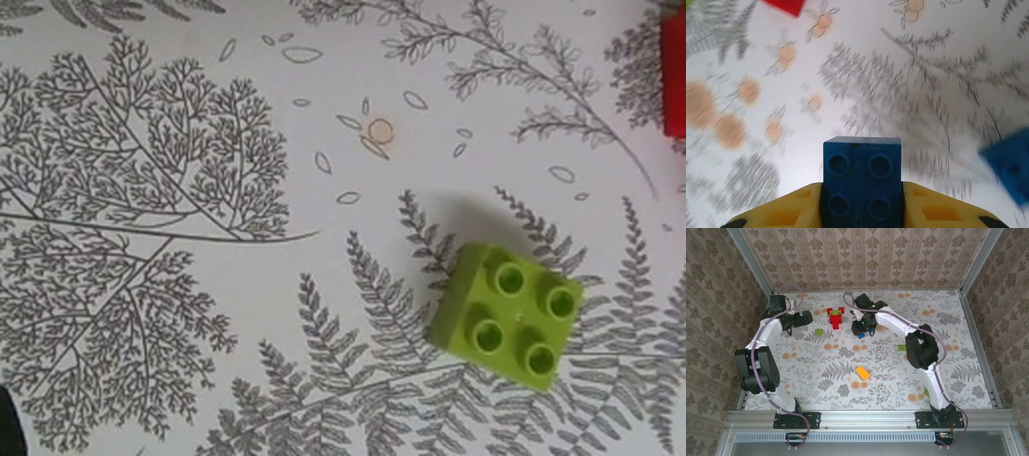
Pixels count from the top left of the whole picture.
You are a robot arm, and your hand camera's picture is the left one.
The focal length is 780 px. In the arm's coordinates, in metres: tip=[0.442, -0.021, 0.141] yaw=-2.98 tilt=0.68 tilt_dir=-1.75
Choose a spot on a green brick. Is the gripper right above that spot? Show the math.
Green brick: at (506, 316)
Spot straight below the gripper: (270, 341)
Offset right in the picture ≈ 0.061 m
Offset up in the picture ≈ 0.006 m
Picture right, in the arm's axes = (cos(yaw), sin(yaw)) = (cos(-2.98), sin(-2.98)) = (-0.987, -0.161)
Picture up, in the arm's axes = (-sin(yaw), cos(yaw)) = (0.161, -0.987)
Move = offset right × picture right + offset up × picture up = 0.061 × (-0.987, -0.161) + 0.006 × (0.161, -0.987) = (-0.059, -0.016) m
New position = tip + move = (0.442, -0.021) + (-0.059, -0.016) = (0.383, -0.037) m
Length of the move = √((-0.059)² + (-0.016)²) = 0.061 m
Lined up (within 0.02 m)? 0.061 ≥ 0.02, so no
